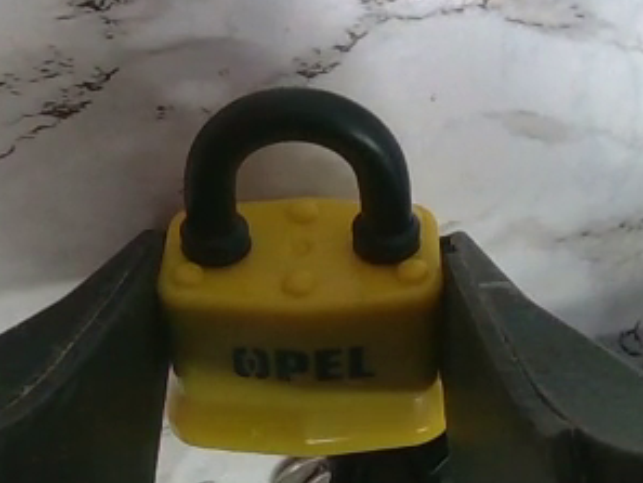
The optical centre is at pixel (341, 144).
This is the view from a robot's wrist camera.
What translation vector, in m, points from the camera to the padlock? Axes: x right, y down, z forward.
(-0.006, 0.023, 0.126)
